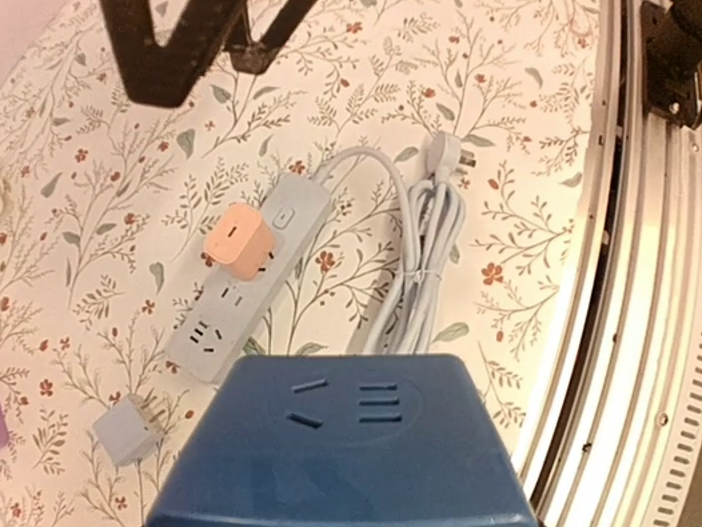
lens-to-point (11, 351) distance (cm)	34.7
distance camera to point (274, 7) (cm)	45.4
shallower of point (369, 311) and point (347, 48)	point (369, 311)
3D dist point (347, 48) to point (369, 311) (cm)	26.7
